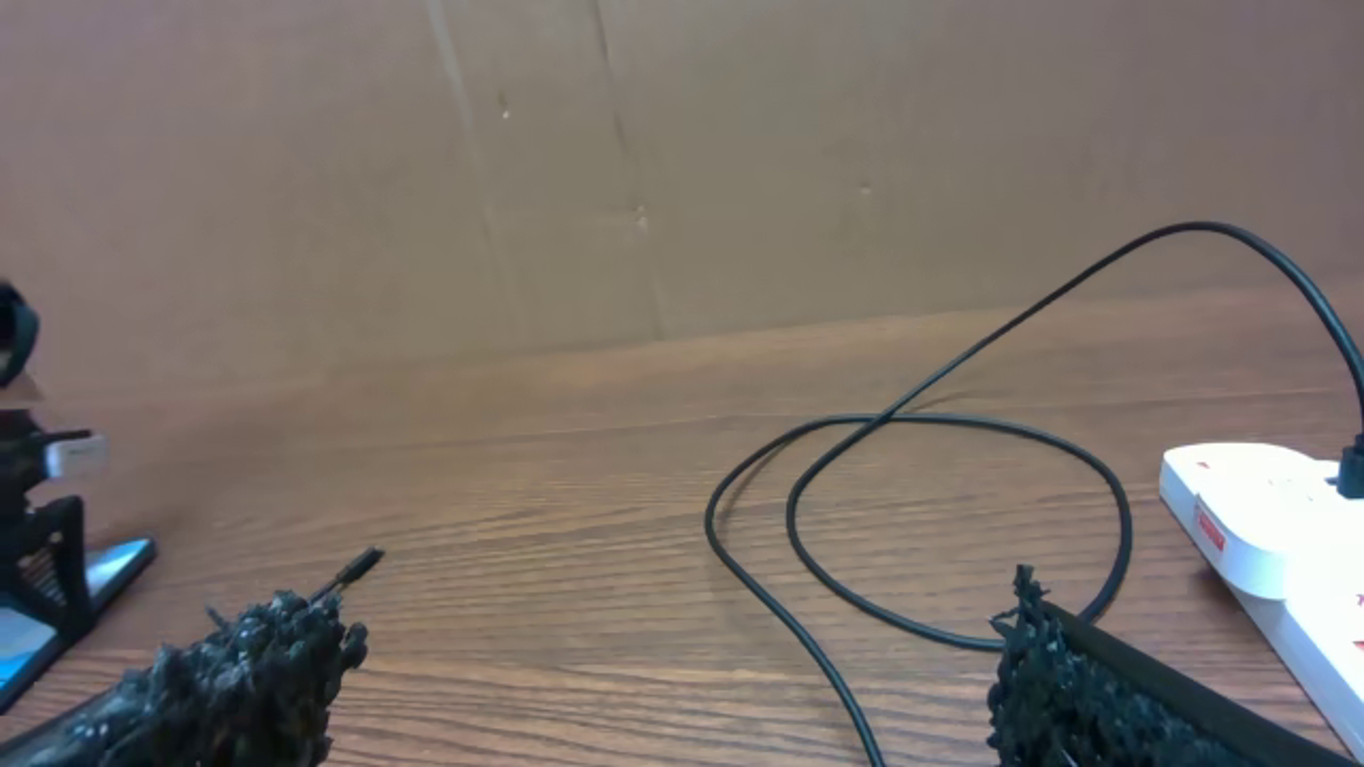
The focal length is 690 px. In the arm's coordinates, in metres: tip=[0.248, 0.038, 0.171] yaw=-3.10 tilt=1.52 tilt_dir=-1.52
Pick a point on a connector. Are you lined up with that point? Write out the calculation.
Connector: pixel (1352, 461)
Where the gripper would land if lowered vertically: below the picture
Gap right in the picture ≈ 0.230 m
Gap up in the picture ≈ 0.142 m
Picture right, in the arm's axes = (cos(yaw), sin(yaw)) = (cos(-3.10), sin(-3.10)) = (-0.999, -0.042)
Picture up, in the arm's axes = (-sin(yaw), cos(yaw)) = (0.042, -0.999)
Move = gap right × picture right + gap up × picture up = 0.230 × (-0.999, -0.042) + 0.142 × (0.042, -0.999) = (-0.224, -0.152) m
Goal = tip + move = (0.248, 0.038) + (-0.224, -0.152) = (0.024, -0.114) m
Distance to move = √((-0.224)² + (-0.152)²) = 0.271 m
Lined up (within 0.02 m)? 0.271 ≥ 0.02, so no
